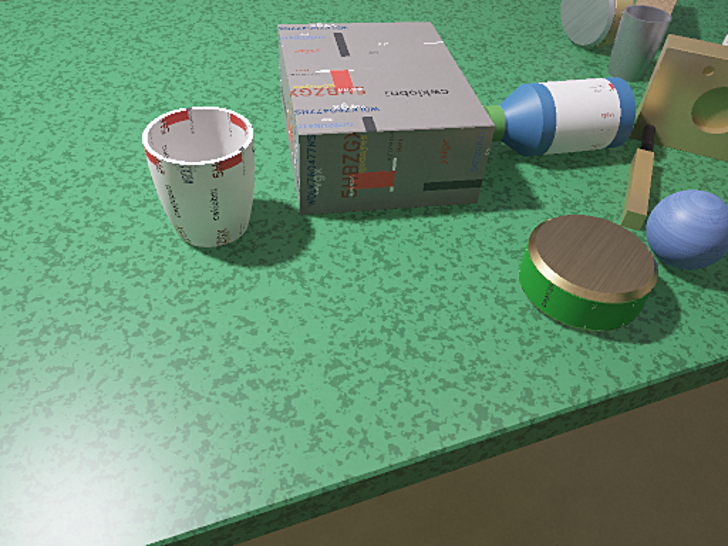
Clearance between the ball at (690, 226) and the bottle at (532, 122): 10 centimetres
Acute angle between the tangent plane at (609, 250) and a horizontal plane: 0°
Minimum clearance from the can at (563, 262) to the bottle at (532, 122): 10 centimetres
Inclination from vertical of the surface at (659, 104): 0°
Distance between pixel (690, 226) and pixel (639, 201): 7 centimetres
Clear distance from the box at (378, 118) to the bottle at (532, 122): 2 centimetres
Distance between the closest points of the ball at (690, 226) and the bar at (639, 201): 1 centimetre
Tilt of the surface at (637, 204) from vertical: 89°
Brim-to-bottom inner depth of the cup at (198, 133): 7 centimetres
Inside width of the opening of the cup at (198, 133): 7 centimetres
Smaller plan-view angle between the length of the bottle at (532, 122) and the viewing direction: 73°
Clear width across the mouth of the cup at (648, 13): 4 centimetres
